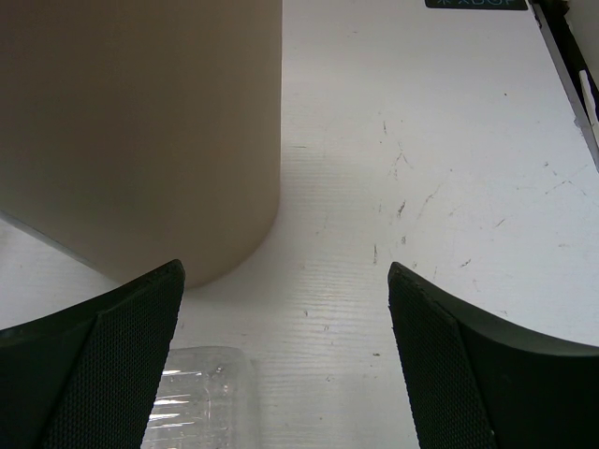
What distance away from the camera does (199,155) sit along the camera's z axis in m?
0.141

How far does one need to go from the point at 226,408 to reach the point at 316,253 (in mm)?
115

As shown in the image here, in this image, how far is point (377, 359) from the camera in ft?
0.752

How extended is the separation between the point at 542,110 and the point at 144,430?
0.379m

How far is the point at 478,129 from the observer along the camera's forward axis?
0.314 metres

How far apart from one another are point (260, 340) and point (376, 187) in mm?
145

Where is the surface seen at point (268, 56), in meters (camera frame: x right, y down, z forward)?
(-0.012, -0.068, 0.143)

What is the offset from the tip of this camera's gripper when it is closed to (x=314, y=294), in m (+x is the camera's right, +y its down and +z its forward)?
(0.016, 0.027, 0.100)

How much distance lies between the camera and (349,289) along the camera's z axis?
250 millimetres

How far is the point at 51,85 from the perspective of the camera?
0.090m

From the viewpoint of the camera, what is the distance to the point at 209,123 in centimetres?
13.1

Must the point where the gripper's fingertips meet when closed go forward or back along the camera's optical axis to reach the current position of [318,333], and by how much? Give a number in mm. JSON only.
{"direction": "forward", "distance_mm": 88}

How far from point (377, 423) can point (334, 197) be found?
156mm

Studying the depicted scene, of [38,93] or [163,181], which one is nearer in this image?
[38,93]

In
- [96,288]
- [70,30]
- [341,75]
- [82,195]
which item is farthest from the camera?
[341,75]

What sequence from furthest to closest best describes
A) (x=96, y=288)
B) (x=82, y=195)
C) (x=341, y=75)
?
(x=341, y=75) > (x=96, y=288) > (x=82, y=195)

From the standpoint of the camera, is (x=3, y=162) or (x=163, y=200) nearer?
(x=3, y=162)

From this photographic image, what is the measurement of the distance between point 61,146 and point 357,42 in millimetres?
333

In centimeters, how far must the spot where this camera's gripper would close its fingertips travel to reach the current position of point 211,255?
8.2

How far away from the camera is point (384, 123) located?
0.318m

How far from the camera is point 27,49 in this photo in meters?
0.081

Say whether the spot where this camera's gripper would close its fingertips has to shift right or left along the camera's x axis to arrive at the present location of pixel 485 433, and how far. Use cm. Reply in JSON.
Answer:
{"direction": "right", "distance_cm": 4.4}

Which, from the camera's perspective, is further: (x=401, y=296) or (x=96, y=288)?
(x=96, y=288)

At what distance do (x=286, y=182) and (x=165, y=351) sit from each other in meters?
0.183

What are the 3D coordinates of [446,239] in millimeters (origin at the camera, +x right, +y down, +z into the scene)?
(107, 7, 266)

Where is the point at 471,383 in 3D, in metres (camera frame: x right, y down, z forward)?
(0.036, 0.032, 0.076)

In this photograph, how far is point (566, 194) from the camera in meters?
0.284
